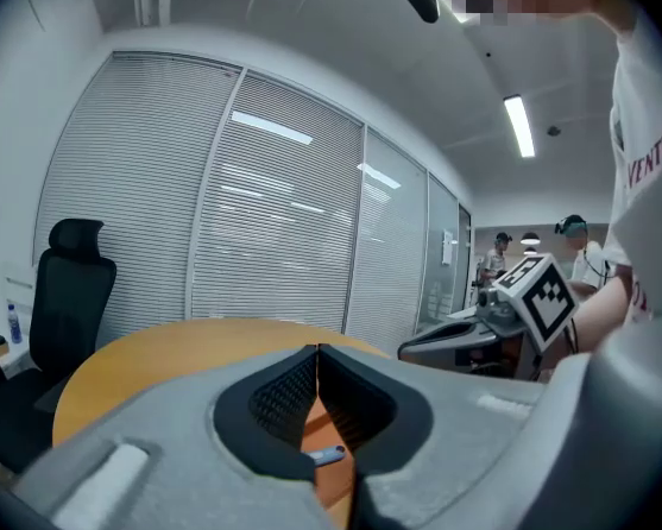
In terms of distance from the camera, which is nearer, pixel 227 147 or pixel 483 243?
pixel 227 147

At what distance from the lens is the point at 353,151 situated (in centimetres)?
134.1

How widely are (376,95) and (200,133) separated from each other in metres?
1.815

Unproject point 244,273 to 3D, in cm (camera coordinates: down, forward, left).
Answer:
(5.4, 97.1, 50.1)

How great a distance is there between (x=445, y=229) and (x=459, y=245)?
84.7 centimetres

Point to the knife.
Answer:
(326, 456)

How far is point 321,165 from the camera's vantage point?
1191mm

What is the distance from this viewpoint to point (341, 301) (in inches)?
54.35

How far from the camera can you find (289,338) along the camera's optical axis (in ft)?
2.466

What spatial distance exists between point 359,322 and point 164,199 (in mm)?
1613

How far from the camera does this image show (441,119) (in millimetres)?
2088

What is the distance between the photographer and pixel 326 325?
1316 millimetres

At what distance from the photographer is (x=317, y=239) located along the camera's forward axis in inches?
48.11

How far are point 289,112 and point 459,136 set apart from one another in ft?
9.957

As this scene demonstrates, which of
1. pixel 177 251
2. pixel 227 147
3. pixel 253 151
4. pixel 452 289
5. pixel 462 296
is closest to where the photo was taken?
pixel 177 251

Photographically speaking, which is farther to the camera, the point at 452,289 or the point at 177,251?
the point at 452,289

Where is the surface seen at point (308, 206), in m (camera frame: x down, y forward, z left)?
(-0.397, 1.162, 0.151)

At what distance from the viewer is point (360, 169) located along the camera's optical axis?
1392mm
